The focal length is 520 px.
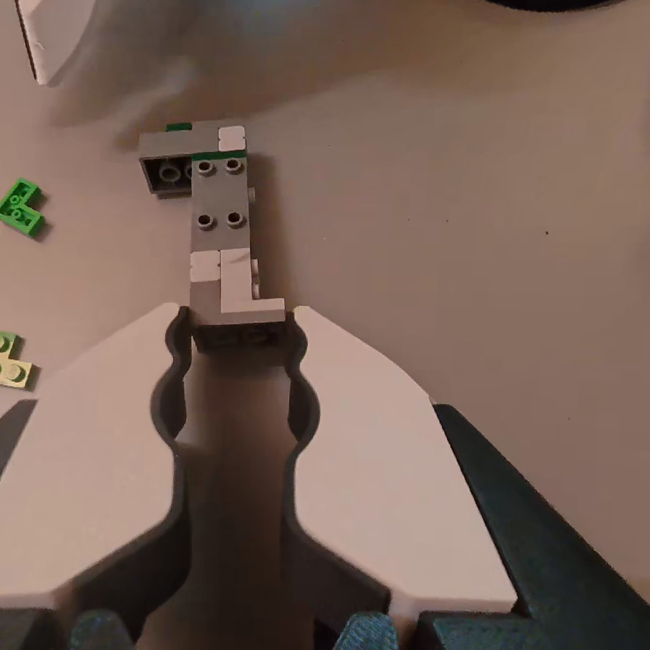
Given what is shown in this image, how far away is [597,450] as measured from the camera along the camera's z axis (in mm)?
147

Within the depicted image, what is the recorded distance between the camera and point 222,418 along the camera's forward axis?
0.470 ft

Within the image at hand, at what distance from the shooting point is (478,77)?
18.7 cm

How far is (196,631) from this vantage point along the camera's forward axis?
12.4 centimetres

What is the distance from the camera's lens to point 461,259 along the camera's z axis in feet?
0.538

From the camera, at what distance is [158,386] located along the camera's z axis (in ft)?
0.300

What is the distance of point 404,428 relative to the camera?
9.1 cm

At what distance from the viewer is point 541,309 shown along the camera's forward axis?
0.160 meters

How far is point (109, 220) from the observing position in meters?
0.163
